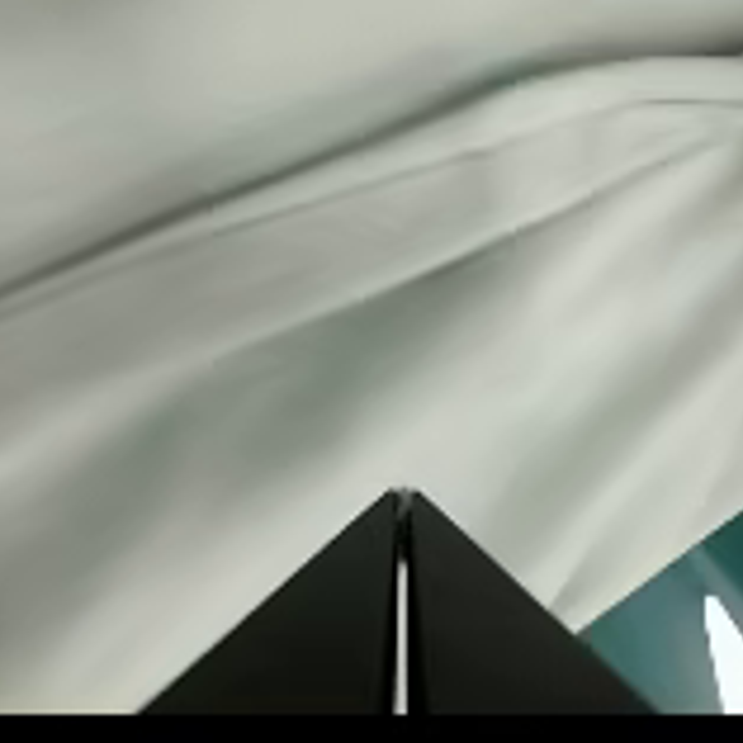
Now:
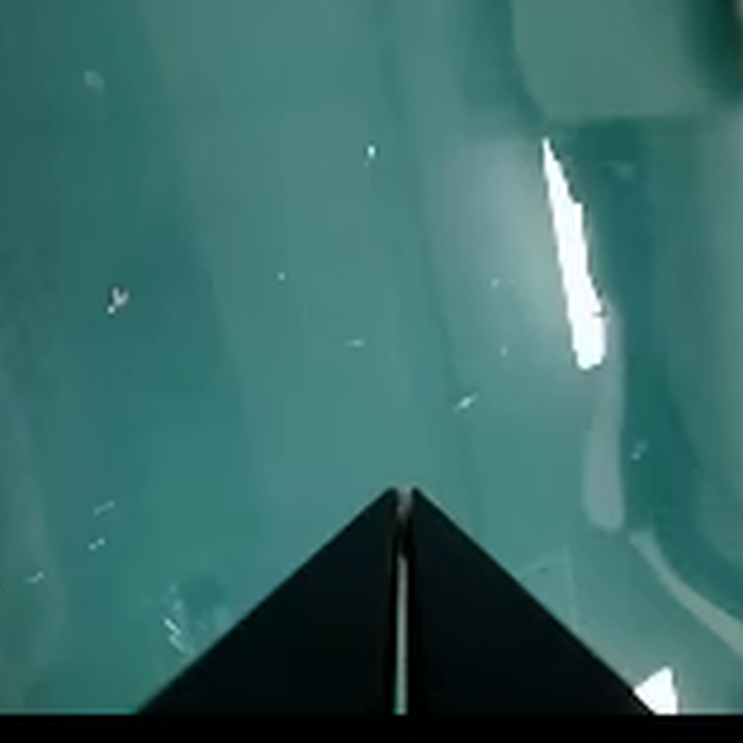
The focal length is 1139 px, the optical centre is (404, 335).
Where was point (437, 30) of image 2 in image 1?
out of view
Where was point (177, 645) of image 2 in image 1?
out of view
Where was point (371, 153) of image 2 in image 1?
out of view
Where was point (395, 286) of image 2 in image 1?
out of view
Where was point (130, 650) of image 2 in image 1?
out of view
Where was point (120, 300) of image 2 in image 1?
out of view
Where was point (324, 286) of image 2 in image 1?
out of view
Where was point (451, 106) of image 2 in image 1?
out of view
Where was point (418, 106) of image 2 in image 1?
out of view
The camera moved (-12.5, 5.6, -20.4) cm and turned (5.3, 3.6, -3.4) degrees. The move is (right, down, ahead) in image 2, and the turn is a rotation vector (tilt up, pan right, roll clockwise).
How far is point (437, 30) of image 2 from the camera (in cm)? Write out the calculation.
In image 1: out of view, so can't triangulate
Depth ≈ 38.5 cm
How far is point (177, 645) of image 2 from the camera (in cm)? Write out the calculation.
In image 1: out of view, so can't triangulate
Depth ≈ 37.2 cm
